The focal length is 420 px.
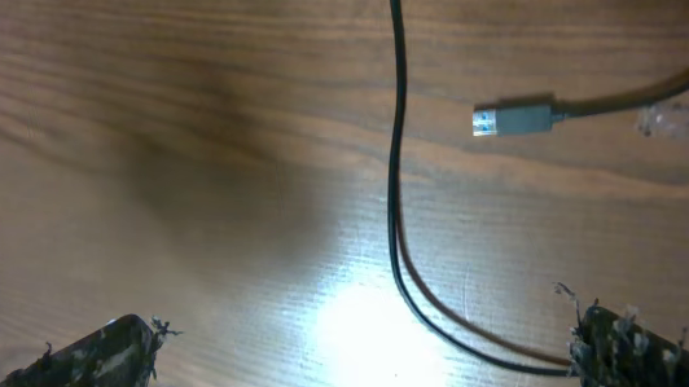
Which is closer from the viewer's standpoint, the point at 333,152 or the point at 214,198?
the point at 333,152

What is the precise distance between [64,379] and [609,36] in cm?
24.7

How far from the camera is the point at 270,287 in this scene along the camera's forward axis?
287mm

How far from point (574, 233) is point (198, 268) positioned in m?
0.244

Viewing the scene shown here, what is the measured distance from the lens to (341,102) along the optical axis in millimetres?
250

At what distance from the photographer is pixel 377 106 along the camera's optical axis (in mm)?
244

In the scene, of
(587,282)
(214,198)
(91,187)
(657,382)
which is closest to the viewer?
(657,382)

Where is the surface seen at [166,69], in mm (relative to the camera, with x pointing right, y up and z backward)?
(-117, 82, -280)

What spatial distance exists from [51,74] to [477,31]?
0.296m

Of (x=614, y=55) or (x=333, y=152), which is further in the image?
(x=333, y=152)

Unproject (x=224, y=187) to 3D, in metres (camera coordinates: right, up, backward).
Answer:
(-0.080, 0.004, -0.283)

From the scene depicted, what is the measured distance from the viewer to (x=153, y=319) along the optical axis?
0.323 m

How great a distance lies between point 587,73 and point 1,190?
42.8 cm

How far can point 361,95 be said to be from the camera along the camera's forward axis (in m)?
0.245

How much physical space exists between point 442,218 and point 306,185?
8.6 centimetres

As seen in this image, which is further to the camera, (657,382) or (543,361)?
(543,361)

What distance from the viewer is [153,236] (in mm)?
308

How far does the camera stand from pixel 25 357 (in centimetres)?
37.5

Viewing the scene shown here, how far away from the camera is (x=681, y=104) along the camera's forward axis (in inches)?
7.86

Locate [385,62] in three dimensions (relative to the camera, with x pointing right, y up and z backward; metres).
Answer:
(0.023, 0.074, -0.238)

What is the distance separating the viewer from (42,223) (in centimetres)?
33.9

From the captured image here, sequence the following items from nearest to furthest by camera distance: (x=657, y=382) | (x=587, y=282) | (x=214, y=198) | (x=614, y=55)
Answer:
(x=657, y=382) → (x=614, y=55) → (x=587, y=282) → (x=214, y=198)

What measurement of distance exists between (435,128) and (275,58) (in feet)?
0.347
